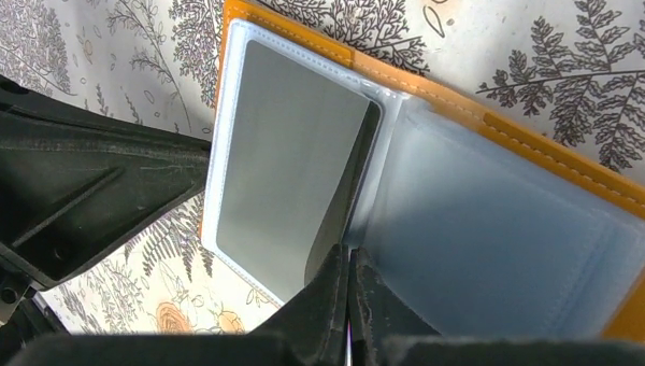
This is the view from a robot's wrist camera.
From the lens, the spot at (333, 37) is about 144mm away.
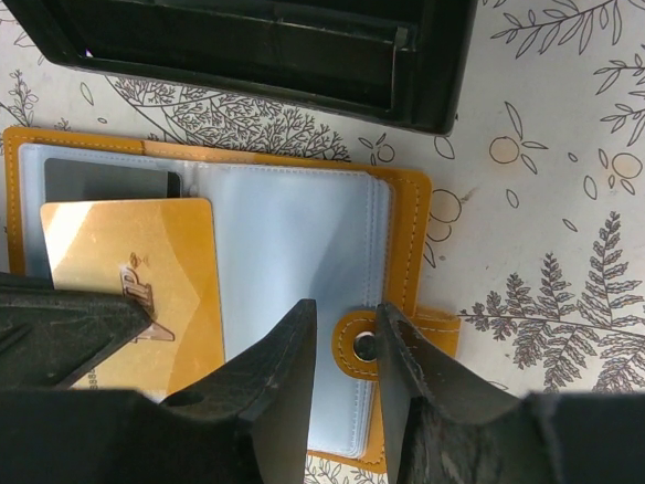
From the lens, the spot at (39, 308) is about 158mm away.
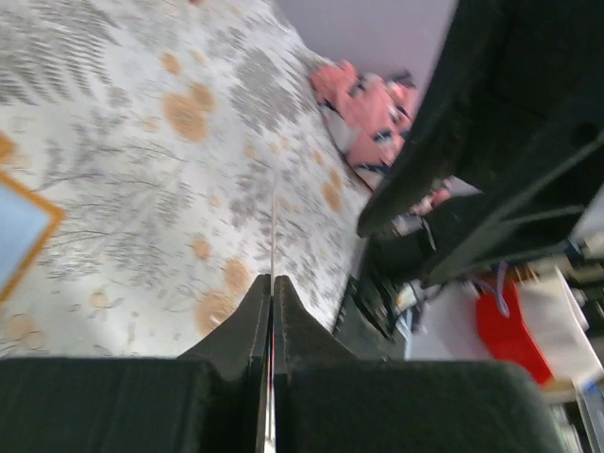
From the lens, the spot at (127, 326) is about 226mm away.
